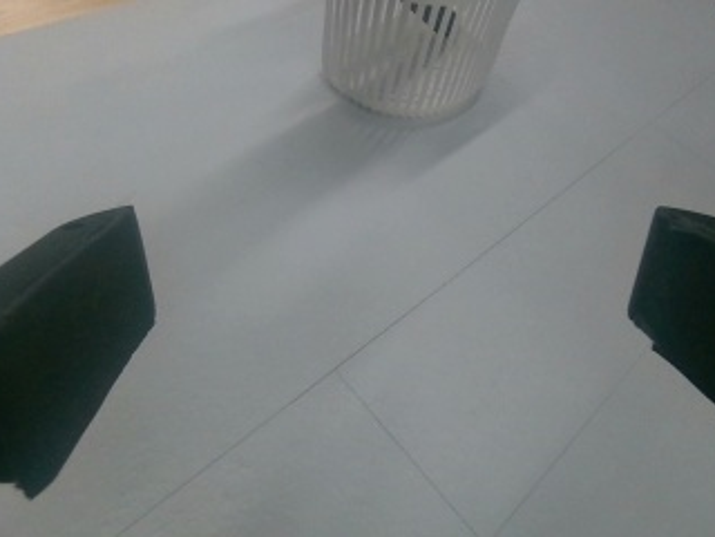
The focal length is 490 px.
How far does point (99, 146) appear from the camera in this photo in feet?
0.877

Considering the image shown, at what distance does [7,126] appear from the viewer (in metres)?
0.265

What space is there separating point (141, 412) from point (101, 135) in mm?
163

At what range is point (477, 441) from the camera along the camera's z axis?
0.210 metres

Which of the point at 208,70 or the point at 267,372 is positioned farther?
the point at 208,70

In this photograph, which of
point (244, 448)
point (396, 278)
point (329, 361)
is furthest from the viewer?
point (396, 278)

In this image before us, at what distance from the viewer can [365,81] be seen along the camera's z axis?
0.968ft

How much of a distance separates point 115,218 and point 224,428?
0.143 meters

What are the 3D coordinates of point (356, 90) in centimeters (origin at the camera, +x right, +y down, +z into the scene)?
(-0.1, -11.2, 30.6)

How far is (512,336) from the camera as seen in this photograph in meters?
0.241

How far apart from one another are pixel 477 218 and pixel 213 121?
16.6 centimetres

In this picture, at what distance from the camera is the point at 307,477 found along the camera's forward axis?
0.632ft

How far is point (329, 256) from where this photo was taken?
25.1 cm

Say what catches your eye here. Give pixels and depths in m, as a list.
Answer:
- basket (421, 57): 0.269 m

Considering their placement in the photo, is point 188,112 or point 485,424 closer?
point 485,424

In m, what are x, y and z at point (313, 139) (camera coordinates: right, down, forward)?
(-0.026, -0.078, 0.294)

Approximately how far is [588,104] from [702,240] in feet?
1.073

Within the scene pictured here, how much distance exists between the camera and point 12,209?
0.238m
